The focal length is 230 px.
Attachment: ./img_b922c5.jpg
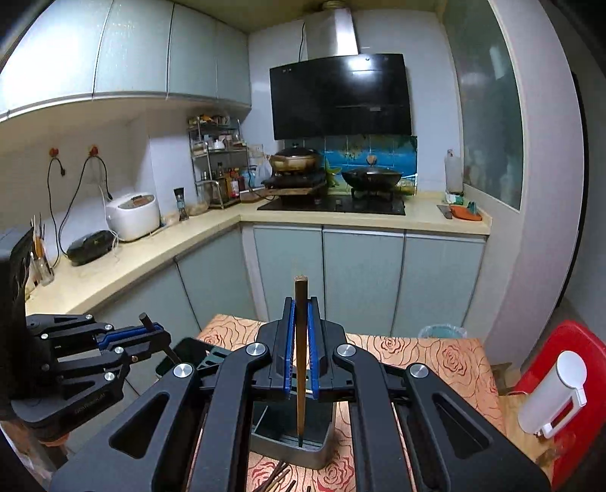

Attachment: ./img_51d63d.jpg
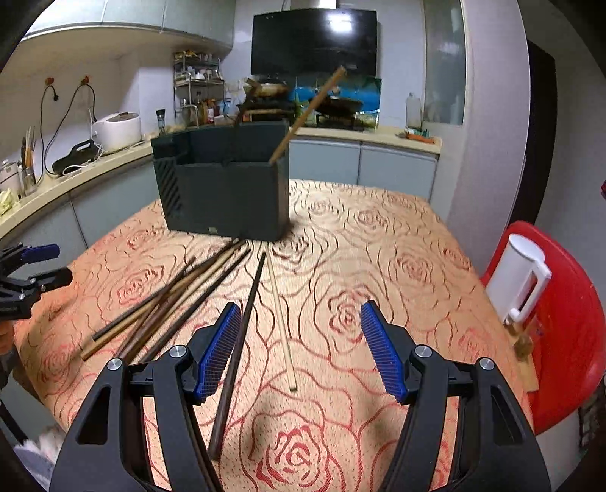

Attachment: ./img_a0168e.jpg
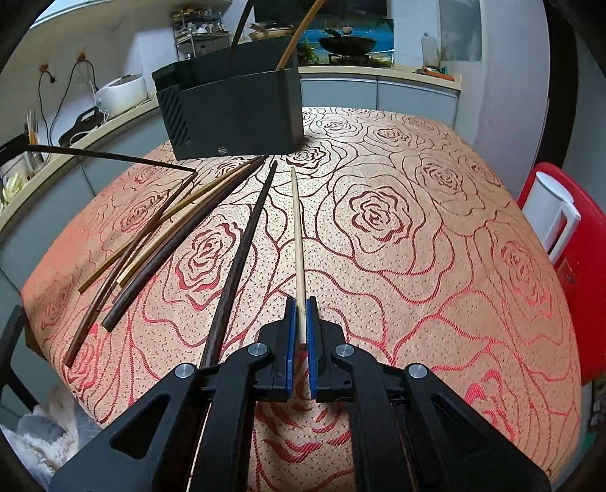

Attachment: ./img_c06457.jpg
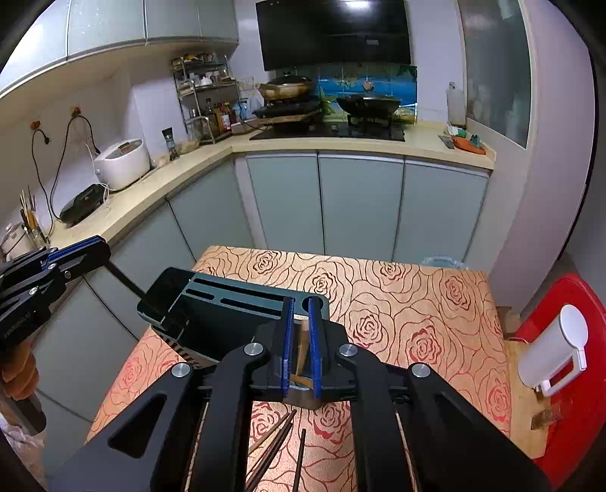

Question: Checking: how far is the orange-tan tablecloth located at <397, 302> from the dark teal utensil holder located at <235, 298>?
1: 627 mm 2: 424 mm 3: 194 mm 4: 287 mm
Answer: 4

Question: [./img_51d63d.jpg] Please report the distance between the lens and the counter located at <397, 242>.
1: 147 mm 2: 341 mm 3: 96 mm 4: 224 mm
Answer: 2

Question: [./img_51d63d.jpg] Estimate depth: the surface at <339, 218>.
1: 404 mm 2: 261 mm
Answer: 1

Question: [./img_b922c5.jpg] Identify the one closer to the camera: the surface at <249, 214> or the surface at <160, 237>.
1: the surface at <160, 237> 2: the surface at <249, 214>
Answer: 1

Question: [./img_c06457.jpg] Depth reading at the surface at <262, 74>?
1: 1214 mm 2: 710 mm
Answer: 1

